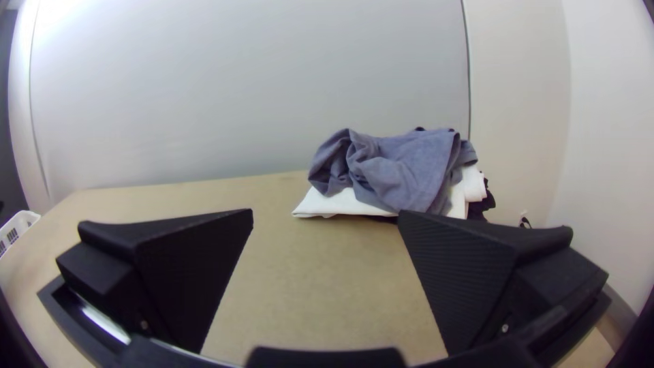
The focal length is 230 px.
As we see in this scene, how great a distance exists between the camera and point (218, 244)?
7.2 cm

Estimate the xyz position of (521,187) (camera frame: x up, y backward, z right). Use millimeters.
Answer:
(-151, -828, 929)

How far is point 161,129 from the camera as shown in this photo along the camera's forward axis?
0.53 metres

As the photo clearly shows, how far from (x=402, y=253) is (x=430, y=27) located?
0.62 meters

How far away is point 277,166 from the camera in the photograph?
0.61m

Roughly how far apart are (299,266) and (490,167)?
0.83m

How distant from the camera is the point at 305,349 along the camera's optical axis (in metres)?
0.15

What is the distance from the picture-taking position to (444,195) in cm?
25.5

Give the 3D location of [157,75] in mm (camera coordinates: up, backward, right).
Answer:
(219, -486, -462)

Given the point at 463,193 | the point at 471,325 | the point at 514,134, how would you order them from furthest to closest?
the point at 514,134 > the point at 463,193 > the point at 471,325

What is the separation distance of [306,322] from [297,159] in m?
0.47

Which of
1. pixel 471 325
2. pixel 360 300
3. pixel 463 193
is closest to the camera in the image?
pixel 471 325

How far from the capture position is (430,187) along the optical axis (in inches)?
9.84

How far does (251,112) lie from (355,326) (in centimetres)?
52.2

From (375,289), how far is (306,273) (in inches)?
3.22

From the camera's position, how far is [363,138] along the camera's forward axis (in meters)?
0.33

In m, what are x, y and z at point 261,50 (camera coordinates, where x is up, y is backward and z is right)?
(0.262, -0.523, -0.163)

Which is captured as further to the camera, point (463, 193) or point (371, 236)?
point (371, 236)

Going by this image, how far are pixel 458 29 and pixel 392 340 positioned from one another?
0.79m

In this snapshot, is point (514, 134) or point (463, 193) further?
point (514, 134)

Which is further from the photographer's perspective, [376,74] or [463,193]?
[376,74]

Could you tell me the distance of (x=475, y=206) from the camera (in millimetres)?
270

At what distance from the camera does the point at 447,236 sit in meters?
0.07
